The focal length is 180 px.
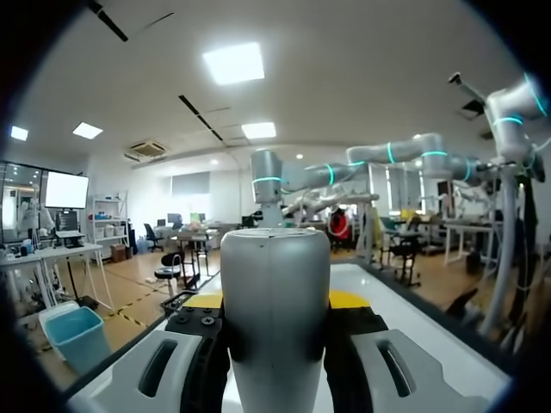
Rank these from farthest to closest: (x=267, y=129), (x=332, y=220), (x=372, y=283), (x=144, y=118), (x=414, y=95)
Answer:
1. (x=332, y=220)
2. (x=267, y=129)
3. (x=144, y=118)
4. (x=414, y=95)
5. (x=372, y=283)

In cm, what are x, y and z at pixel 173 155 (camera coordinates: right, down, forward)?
(-272.2, -147.5, 394.1)

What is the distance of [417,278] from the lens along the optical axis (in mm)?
1973

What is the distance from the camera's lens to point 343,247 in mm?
4370

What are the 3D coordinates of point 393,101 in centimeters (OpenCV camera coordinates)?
(171.7, -169.7, 198.2)

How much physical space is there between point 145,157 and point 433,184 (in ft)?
25.061

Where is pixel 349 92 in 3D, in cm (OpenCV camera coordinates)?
(97.7, -167.8, 199.9)

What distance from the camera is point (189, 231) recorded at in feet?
7.045

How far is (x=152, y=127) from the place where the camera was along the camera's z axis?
2401mm

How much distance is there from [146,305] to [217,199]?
364.7 centimetres

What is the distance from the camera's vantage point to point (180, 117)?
2.349 m

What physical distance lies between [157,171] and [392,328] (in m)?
5.907

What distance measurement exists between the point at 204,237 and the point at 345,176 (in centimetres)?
189.0

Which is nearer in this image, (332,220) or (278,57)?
(278,57)

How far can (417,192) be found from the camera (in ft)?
12.635

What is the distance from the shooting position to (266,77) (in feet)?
5.817

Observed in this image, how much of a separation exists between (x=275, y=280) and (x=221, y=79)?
230.5 cm

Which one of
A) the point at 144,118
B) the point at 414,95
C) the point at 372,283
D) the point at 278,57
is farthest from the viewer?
the point at 144,118

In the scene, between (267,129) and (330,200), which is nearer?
(330,200)

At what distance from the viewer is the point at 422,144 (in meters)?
0.524

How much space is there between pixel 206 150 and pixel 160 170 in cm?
181.6

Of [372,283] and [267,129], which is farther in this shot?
[267,129]

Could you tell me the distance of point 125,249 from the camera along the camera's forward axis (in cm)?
308.4
